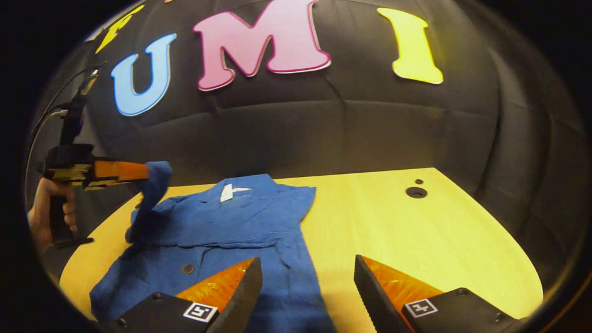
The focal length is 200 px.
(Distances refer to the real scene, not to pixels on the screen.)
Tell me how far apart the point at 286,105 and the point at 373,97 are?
0.721ft

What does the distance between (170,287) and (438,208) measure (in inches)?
20.28

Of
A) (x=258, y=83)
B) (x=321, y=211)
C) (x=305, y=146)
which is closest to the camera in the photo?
(x=321, y=211)

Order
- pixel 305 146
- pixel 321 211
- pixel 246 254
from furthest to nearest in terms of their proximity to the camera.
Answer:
1. pixel 305 146
2. pixel 321 211
3. pixel 246 254

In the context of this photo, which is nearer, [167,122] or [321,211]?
[321,211]

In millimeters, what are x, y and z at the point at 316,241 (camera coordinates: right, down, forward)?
(32, 137, 288)

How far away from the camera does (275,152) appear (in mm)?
534

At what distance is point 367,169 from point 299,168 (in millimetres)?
198

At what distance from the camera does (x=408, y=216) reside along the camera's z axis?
1.003 ft

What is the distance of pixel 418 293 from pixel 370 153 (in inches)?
18.85

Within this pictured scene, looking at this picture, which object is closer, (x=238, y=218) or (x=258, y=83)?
(x=238, y=218)

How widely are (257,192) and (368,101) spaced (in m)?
0.384

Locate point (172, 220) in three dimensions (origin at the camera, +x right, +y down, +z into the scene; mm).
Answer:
(-311, 143, 388)

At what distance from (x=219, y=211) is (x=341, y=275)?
1.042 feet

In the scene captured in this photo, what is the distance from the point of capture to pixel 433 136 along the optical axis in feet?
1.489

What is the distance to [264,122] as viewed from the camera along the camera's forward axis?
0.491 m

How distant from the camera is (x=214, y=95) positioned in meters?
0.457

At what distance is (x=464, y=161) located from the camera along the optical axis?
47.3cm

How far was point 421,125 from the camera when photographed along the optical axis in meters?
0.445

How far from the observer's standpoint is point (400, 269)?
196 mm

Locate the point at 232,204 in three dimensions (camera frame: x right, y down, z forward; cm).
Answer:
(-15.6, 10.2, 44.5)

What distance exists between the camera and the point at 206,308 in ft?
0.186

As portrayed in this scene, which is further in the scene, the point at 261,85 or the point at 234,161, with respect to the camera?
the point at 234,161
